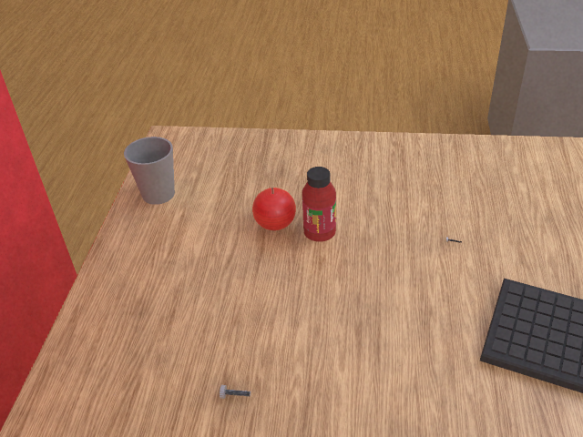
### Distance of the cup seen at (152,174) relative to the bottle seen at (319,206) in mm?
248 mm

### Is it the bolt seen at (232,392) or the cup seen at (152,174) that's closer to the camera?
the bolt

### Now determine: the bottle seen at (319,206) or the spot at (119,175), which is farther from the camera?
the spot at (119,175)

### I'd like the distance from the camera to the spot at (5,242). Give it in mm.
1150 mm

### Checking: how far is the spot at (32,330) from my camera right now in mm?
1256 mm

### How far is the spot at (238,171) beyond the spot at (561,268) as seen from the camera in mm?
190 mm

